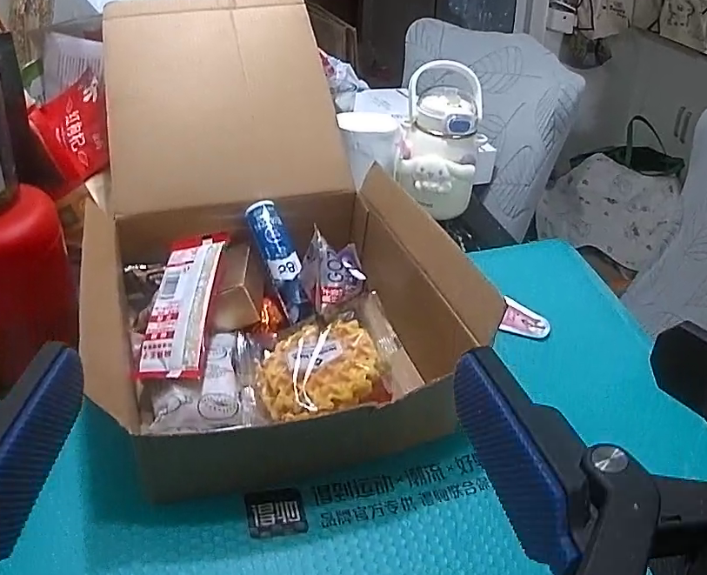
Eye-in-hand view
the white kettle at (444, 144) distance from viewpoint:
605 millimetres
distant one of the spot at (335, 565), the red-and-white packet at (182, 310):
The red-and-white packet at (182, 310)
distance camera to the red bottle at (1, 275):
307 millimetres
sensor-to-yellow crisp bag at (323, 379) distance:
362 millimetres
range to the open cardboard box at (405, 257):
444 millimetres
camera-to-blue tube at (276, 253) distance:
448 millimetres
